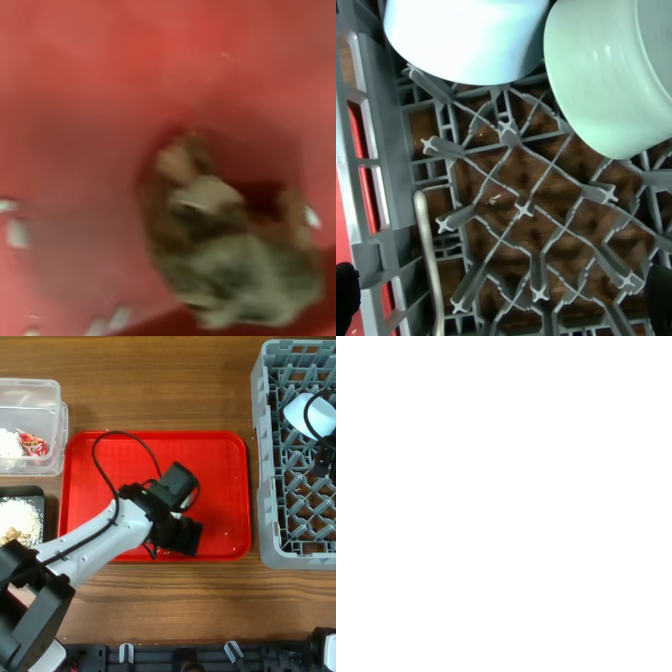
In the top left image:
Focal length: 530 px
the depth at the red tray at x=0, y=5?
about 10.0 centimetres
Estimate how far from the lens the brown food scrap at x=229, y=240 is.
about 10.3 centimetres
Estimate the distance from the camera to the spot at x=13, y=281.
about 12.5 centimetres
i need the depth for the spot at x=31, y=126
about 11.0 centimetres
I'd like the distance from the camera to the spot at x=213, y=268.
about 10.4 centimetres
